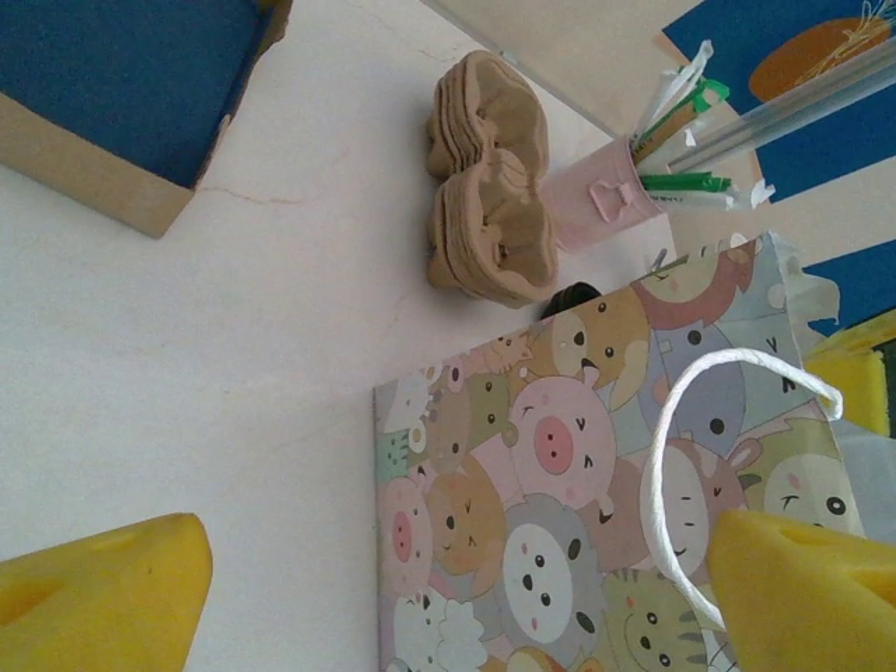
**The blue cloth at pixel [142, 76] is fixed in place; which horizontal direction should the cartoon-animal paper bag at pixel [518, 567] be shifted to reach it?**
left

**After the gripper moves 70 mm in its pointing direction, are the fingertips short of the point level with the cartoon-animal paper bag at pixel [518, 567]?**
yes

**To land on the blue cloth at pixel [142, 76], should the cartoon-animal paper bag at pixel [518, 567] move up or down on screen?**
up

